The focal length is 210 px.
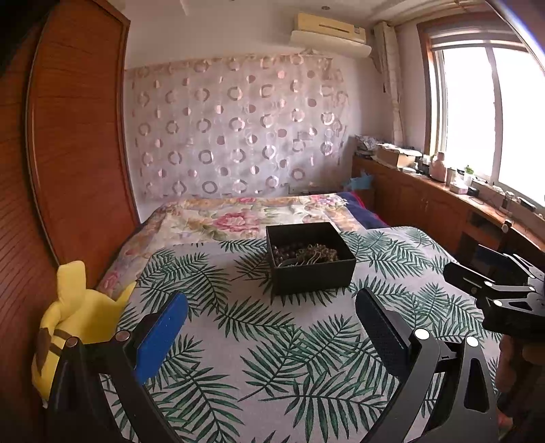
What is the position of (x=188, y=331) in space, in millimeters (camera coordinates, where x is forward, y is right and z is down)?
(248, -116, 137)

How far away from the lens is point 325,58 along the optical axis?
5.246 ft

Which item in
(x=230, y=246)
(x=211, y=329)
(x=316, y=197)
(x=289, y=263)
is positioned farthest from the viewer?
(x=316, y=197)

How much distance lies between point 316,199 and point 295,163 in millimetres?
796

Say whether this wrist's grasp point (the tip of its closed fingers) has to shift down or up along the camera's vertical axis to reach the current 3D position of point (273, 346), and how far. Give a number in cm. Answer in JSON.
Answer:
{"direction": "down", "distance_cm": 10.8}

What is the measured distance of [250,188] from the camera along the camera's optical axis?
85.28 inches

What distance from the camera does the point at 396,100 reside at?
1.571 meters

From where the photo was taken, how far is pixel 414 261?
36.8cm

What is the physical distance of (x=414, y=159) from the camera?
59.13 inches

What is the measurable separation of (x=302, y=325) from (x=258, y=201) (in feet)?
4.090

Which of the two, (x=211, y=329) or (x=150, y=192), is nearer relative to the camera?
(x=211, y=329)

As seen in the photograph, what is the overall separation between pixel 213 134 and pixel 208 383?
6.776 feet

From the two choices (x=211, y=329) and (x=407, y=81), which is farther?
(x=407, y=81)

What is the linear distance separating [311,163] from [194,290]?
2055 millimetres

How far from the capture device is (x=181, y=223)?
113.0cm

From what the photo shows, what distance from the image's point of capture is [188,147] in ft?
6.059

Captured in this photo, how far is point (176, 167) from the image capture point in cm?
191.5

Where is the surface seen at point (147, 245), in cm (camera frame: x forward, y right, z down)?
(86.2, -58.9, 6.2)

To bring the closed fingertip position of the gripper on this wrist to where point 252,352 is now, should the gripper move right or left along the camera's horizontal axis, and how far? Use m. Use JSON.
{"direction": "left", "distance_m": 0.024}

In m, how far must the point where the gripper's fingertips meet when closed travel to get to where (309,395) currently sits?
0.154

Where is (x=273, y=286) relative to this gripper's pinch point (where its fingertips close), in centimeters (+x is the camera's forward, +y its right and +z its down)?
(20.1, 0.1, 5.4)

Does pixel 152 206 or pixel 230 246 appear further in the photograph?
pixel 152 206

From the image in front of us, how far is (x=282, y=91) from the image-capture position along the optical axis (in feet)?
5.704

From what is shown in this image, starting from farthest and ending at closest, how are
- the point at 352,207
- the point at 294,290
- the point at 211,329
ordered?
the point at 352,207, the point at 294,290, the point at 211,329

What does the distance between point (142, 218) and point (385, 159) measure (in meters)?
2.615

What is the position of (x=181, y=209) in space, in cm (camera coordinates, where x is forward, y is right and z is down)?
(126.7, -59.3, -14.4)

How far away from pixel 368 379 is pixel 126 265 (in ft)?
2.905
